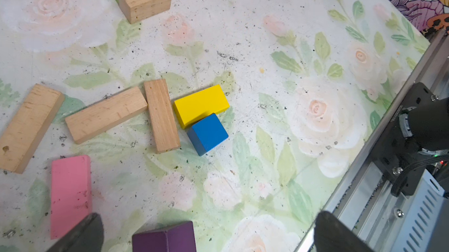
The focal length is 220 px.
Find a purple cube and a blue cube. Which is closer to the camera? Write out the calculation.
Purple cube: at (164, 247), depth ~ 18.5 cm
Blue cube: at (208, 133), depth ~ 23.0 cm
Compare the depths: 18.5 < 23.0
Closer to the camera: purple cube
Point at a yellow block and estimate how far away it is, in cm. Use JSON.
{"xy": [200, 104], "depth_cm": 25.6}
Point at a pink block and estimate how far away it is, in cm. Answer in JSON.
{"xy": [70, 193], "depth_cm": 19.2}
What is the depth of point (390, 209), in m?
0.291
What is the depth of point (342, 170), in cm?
29.4
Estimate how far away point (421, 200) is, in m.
0.310
